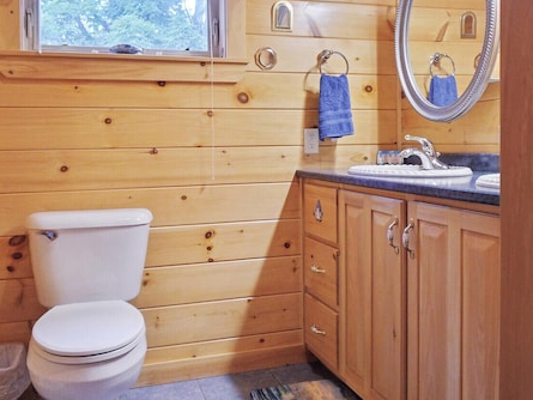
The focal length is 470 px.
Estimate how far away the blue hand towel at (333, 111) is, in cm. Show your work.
Edge pixels: (335, 74), (335, 138)
Actual span ≈ 29.2 cm
Apparent span = 138 − 74 = 64 px
Depth = focal length × actual span / apparent span = 470 × 29.2 / 64 = 214.4 cm
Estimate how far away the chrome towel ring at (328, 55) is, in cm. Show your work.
Edge pixels: (316, 64), (349, 64)
Actual span ≈ 15.4 cm
Apparent span = 349 − 316 = 33 px
Depth = focal length × actual span / apparent span = 470 × 15.4 / 33 = 219.3 cm
